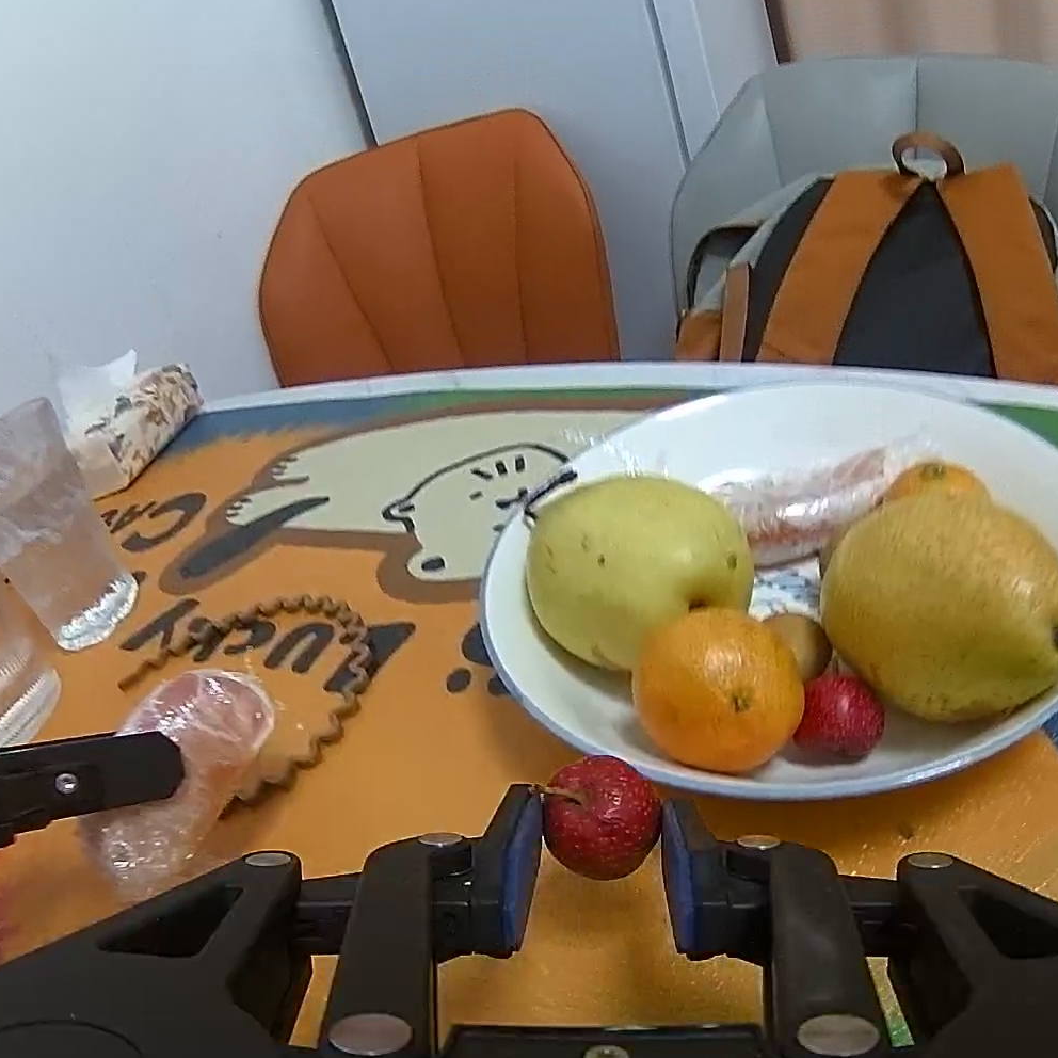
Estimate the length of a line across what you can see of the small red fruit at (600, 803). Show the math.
Actual span ≈ 2.2 cm
Opposite edges: (596, 757), (607, 879)
Apparent span = √((607 − 596)² + (879 − 757)²) = 122 px
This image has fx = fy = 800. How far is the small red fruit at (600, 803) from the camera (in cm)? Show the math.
Distance from the camera = focal length × actual span ÷ apparent span = 800 × 2.2 ÷ 122 = 14.4 cm
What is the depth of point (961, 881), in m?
0.08
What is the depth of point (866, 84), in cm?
64.2
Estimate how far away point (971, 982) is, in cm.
6.1
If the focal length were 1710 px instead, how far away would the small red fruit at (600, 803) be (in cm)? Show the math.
Distance from the camera = focal length × actual span ÷ apparent span = 1710 × 2.2 ÷ 122 = 30.8 cm
